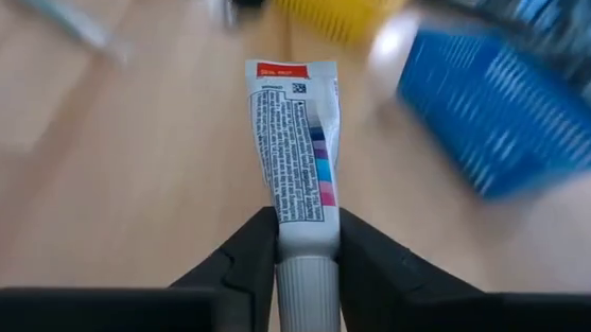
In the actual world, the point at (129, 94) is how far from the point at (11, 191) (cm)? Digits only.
8.1
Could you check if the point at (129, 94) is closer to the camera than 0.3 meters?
Yes.
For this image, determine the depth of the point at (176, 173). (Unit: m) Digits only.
0.172
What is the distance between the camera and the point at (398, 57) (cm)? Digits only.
34.3
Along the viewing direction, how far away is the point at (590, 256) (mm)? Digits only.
242
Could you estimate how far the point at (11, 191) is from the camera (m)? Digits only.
0.138
